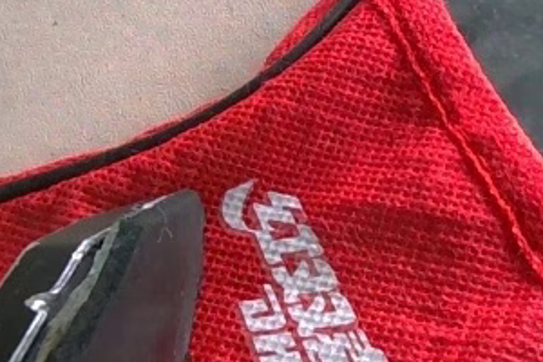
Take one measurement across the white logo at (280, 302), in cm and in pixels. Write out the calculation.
Actual span ≈ 1.4 cm
Endpoints: (242, 315), (338, 283)
Span in the image = sqrt((338 - 242)^2 + (315 - 283)^2) = 101 px
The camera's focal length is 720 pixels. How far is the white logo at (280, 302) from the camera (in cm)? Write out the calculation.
Distance from the camera = focal length * actual span / span in the image = 720 * 1.4 / 101 = 10.0 cm
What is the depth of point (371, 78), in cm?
10.8
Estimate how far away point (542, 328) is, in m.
0.093
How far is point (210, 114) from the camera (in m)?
0.109
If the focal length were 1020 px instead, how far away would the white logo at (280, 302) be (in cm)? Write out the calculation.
Distance from the camera = focal length * actual span / span in the image = 1020 * 1.4 / 101 = 14.1 cm
